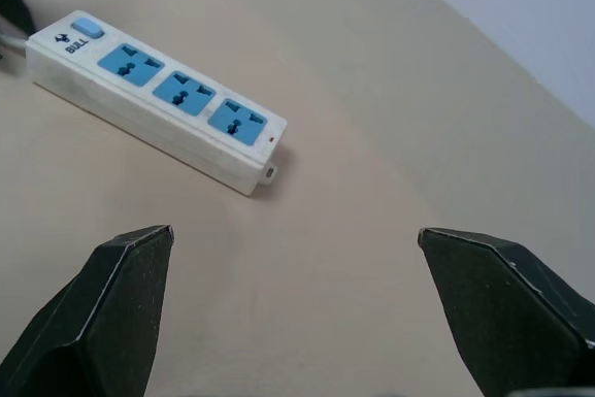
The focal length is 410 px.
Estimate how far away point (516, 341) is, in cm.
6.8
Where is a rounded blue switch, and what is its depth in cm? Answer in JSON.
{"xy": [87, 26], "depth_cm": 26.2}
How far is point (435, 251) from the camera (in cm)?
9.5
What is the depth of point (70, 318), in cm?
6.1
